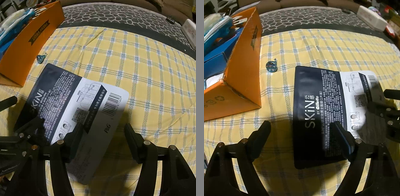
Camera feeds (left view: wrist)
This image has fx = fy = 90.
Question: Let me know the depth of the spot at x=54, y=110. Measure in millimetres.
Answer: The camera is 145 mm from the spot at x=54, y=110.

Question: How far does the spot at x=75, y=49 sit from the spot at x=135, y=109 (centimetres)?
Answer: I get 17.6 cm.

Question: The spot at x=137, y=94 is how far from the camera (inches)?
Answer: Roughly 5.9 in from the viewpoint.

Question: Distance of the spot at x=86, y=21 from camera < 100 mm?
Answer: no

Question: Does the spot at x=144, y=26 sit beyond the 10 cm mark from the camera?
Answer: yes

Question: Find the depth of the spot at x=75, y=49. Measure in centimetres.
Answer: The camera is 18.4 cm from the spot at x=75, y=49.

